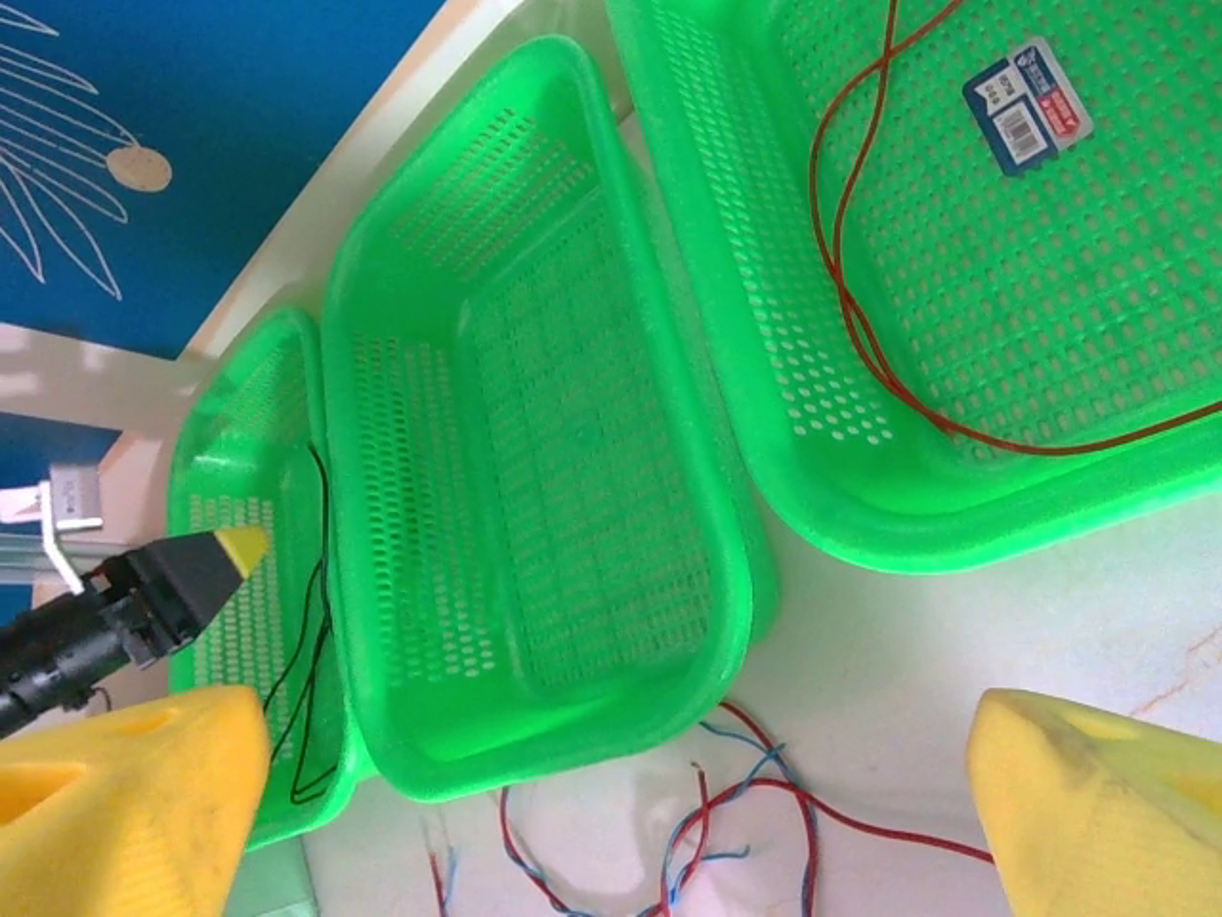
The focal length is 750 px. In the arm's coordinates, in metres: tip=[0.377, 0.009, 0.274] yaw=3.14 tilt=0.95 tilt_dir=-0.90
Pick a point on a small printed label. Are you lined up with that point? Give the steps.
Small printed label: at (1024, 104)
Where the gripper would land if it went straight down: (1060, 662)
Gap right in the image ≈ 0.015 m, ignoring height (the point only appears left of the landing spot because of the viewpoint)
Gap up in the image ≈ 0.230 m
Image right, in the arm's axes = (cos(yaw), sin(yaw)) = (cos(3.14), sin(3.14)) = (-1.000, 0.002)
Image up, in the arm's axes = (-sin(yaw), cos(yaw)) = (-0.002, -1.000)
Move = gap right * image right + gap up * image up = 0.015 * (-1.000, 0.002) + 0.230 * (-0.002, -1.000) = (-0.015, -0.230) m
New position = tip + move = (0.377, 0.009) + (-0.015, -0.230) = (0.362, -0.221) m
Distance to move = sqrt((-0.015)^2 + (-0.230)^2) = 0.230 m
Lined up (within 0.02 m)? 0.230 >= 0.02, so no
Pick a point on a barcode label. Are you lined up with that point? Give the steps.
Barcode label: at (1024, 142)
Where the gripper would land if it went straight down: (1060, 662)
Gap right in the image ≈ 0.013 m, ignoring height (the point only appears left of the landing spot because of the viewpoint)
Gap up in the image ≈ 0.213 m
Image right, in the arm's axes = (cos(yaw), sin(yaw)) = (cos(3.14), sin(3.14)) = (-1.000, 0.002)
Image up, in the arm's axes = (-sin(yaw), cos(yaw)) = (-0.002, -1.000)
Move = gap right * image right + gap up * image up = 0.013 * (-1.000, 0.002) + 0.213 * (-0.002, -1.000) = (-0.013, -0.213) m
New position = tip + move = (0.377, 0.009) + (-0.013, -0.213) = (0.364, -0.204) m
Distance to move = sqrt((-0.013)^2 + (-0.213)^2) = 0.213 m
Lined up (within 0.02 m)? 0.213 >= 0.02, so no
